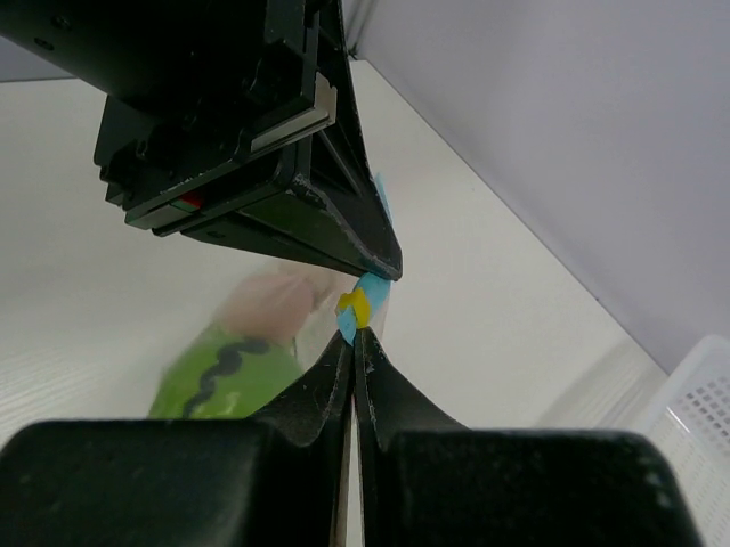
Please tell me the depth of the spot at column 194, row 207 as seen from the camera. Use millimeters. It's roughly 123 millimeters from the lens.
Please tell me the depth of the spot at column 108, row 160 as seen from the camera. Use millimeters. It's roughly 125 millimeters from the lens.
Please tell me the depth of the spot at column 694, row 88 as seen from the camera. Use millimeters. It's roughly 490 millimeters from the lens.
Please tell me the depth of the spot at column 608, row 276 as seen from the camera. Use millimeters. It's roughly 630 millimeters from the lens.
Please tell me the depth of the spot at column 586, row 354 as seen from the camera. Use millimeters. It's roughly 562 millimeters from the lens.
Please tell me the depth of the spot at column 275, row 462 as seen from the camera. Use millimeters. It's roughly 33 millimeters from the lens.
